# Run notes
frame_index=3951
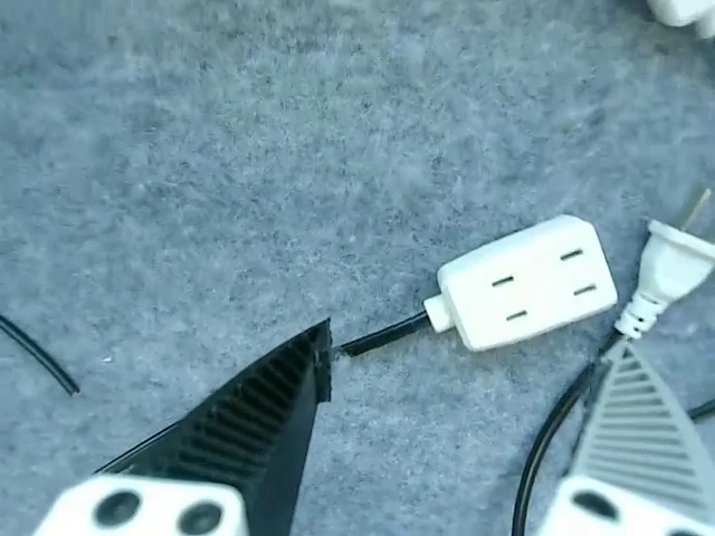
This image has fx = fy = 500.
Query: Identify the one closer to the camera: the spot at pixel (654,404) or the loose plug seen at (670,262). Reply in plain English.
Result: Closer: the spot at pixel (654,404)
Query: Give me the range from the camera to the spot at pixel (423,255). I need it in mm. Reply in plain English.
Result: Depth: 176 mm.
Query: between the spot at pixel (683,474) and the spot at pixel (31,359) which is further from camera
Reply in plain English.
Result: Farther: the spot at pixel (31,359)
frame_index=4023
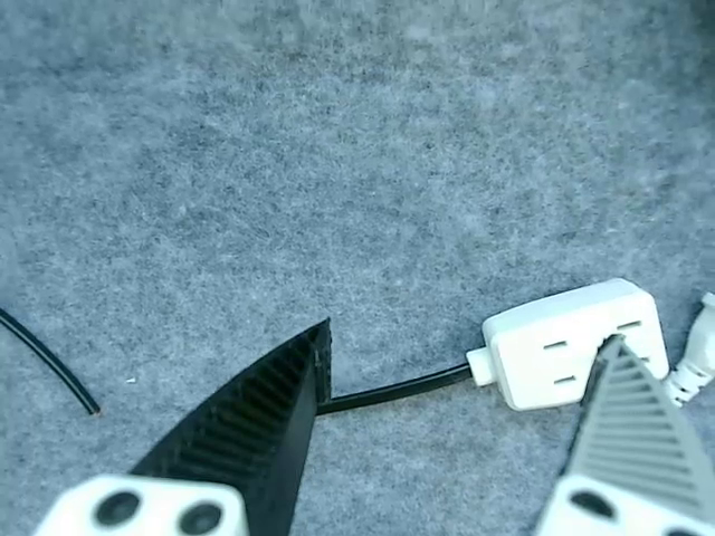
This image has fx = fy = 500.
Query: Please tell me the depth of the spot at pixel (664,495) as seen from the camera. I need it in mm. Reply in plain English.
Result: Roughly 74 mm.
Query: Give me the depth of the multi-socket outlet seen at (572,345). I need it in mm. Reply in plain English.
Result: That's 150 mm.
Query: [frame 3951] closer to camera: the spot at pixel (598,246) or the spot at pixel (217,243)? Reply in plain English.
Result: The closer one is the spot at pixel (598,246).
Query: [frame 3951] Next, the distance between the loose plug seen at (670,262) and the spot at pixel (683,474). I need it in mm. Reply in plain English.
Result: 103 mm or so.
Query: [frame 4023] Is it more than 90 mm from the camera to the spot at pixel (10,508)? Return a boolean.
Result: True
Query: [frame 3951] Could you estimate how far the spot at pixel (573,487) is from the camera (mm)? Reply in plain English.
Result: Depth: 74 mm.
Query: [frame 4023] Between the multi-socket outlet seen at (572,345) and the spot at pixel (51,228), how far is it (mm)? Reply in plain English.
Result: ~174 mm
